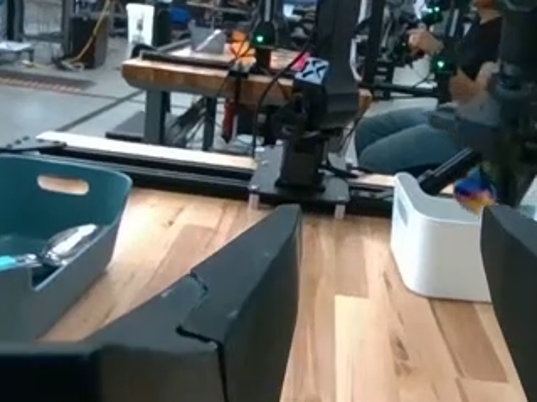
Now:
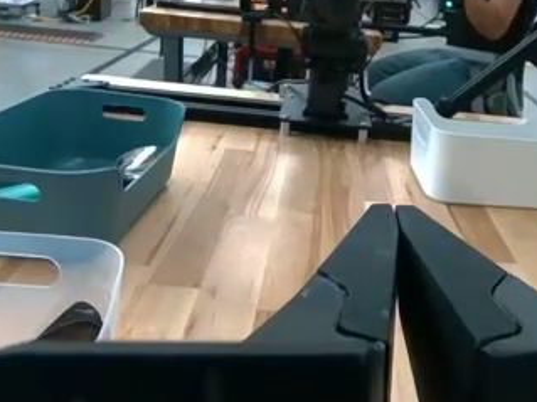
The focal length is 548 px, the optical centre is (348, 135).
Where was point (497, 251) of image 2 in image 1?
[485, 362]
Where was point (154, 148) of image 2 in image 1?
[91, 228]
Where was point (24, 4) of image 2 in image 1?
[18, 50]
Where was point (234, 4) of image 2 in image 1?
[223, 58]
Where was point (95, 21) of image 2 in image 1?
[88, 68]
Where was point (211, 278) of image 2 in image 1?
out of view
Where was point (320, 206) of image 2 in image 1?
hidden
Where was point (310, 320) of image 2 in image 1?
on the gripper
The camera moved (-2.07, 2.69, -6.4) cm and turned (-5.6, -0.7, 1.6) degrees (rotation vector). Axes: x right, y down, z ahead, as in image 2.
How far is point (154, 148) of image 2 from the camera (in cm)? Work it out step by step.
Same point in image 1: (91, 228)
Lens distortion: small
Corrected for the turn = (91, 228) rotated by (5.6, 0.7, -1.6) degrees = (104, 180)
Shift in x = 104 - 154 = -50 px
Pixels from centre = 104 - 348 = -244 px
Depth = (focal length × move right - pixels from centre × move ahead) / shift = (548 × (-2.07) - (-244) × (-6.4)) / (-50) = (-1134.36 - 1561.6) / (-50) = -2695.96 / (-50) = 53.9 cm
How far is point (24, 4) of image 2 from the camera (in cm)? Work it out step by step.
Same point in image 1: (18, 50)
Lens distortion: small
Corrected for the turn = (18, 50) rotated by (5.6, 0.7, -1.6) degrees = (18, 4)
Shift in x = 18 - 24 = -6 px, too small to triangulate
Depth ≈ 490.8 cm
